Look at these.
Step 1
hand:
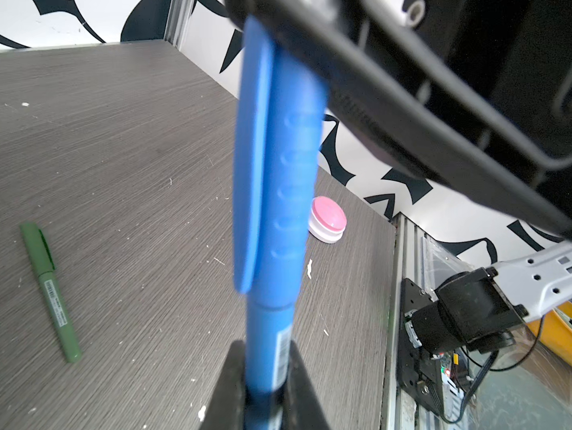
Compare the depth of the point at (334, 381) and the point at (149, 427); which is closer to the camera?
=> The point at (149, 427)
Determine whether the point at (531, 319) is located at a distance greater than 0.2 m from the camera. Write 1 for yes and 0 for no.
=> 1
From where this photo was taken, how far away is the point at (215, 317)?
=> About 0.307 m
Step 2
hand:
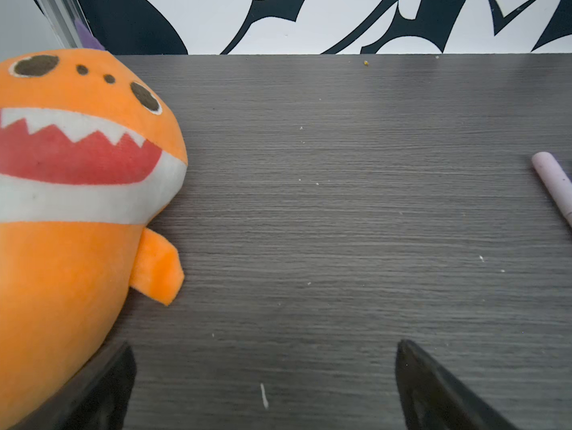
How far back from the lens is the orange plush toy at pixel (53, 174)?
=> About 0.119 m
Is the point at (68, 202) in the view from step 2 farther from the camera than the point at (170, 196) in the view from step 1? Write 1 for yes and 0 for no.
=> 0
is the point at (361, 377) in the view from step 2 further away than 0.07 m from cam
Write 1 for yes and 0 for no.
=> 1
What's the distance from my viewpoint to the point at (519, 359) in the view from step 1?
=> About 0.574 m
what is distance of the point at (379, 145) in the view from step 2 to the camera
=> About 0.261 m
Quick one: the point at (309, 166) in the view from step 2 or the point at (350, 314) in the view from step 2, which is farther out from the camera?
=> The point at (309, 166) in the view from step 2
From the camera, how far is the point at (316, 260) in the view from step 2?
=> About 0.188 m
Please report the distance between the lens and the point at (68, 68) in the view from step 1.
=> About 0.405 m
